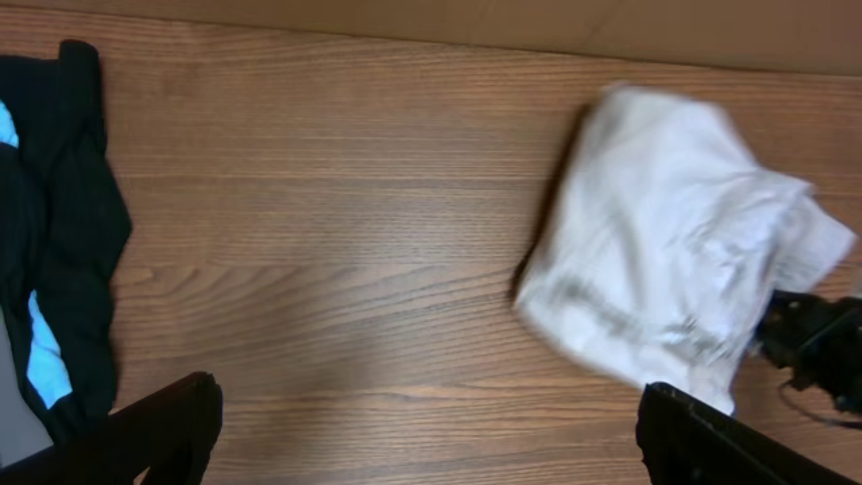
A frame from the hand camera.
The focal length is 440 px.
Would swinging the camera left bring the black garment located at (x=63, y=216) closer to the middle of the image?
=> Yes
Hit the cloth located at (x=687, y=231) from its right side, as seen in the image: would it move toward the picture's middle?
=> Yes
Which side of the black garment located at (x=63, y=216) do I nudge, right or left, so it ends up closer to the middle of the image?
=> Left
